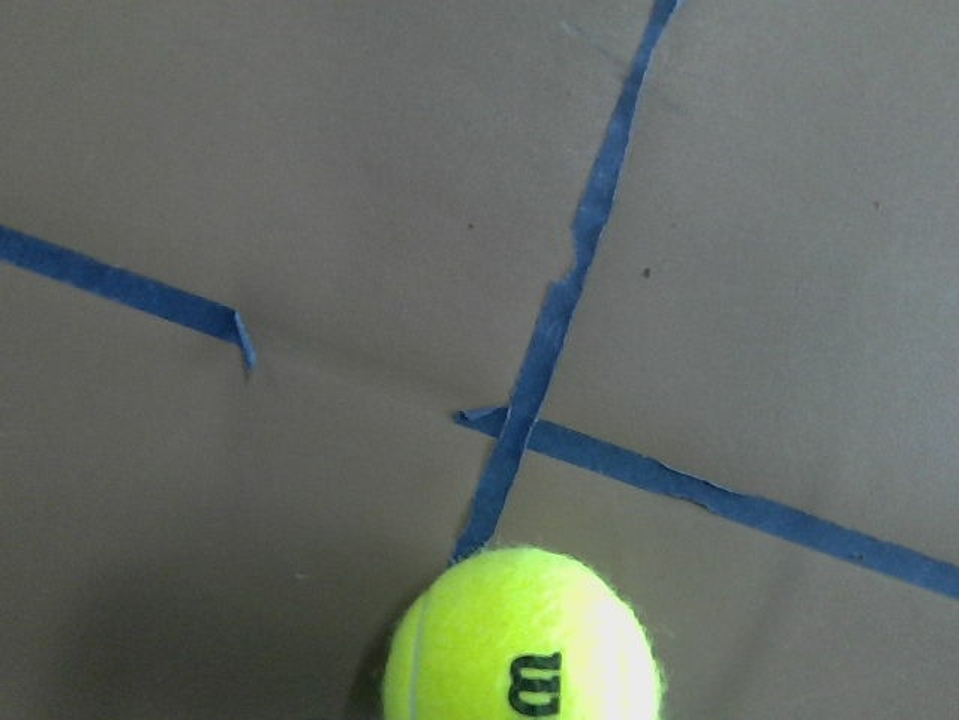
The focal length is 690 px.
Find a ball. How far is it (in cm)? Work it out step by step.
Pixel: (517, 636)
Edge pixels: (394, 633), (645, 633)
Apparent span = 645 - 394 = 251 px
Physical span ≈ 6.2 cm
Depth = focal length · physical span / apparent span = 690 · 6.2 / 251 = 17.0 cm
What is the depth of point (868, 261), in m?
0.212
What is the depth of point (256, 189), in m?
0.207
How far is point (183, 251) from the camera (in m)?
0.207
